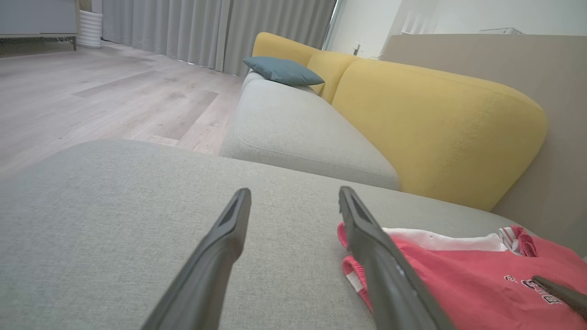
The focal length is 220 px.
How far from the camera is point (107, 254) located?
196 mm

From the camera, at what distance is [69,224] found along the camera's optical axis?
0.693 ft

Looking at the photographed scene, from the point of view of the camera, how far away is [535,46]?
0.710 metres

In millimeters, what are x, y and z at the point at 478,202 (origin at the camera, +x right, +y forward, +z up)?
(600, 709, -91)

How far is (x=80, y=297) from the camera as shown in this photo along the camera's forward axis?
16.2 cm

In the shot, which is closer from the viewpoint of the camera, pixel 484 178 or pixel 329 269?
pixel 329 269

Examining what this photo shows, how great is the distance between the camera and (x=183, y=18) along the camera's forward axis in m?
2.994

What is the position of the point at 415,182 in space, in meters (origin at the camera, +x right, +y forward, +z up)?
(0.396, 0.721, -0.025)

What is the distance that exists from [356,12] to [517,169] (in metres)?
2.433

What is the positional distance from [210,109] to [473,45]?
1.649m

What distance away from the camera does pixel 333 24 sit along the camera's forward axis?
311.7 cm

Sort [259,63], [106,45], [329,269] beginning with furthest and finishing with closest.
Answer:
[106,45]
[259,63]
[329,269]

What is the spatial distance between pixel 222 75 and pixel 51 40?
1.748 m

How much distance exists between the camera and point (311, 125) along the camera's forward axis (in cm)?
76.9

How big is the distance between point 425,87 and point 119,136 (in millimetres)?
1323

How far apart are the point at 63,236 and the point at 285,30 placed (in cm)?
375.0

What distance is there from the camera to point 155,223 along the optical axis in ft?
0.782

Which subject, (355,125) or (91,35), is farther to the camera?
(91,35)

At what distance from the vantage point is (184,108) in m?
1.609

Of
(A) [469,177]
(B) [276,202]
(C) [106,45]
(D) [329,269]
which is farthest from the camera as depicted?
(C) [106,45]

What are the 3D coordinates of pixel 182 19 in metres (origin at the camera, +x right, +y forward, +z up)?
(-1.515, 2.999, 2.143)

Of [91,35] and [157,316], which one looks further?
[91,35]

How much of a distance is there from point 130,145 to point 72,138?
879 millimetres
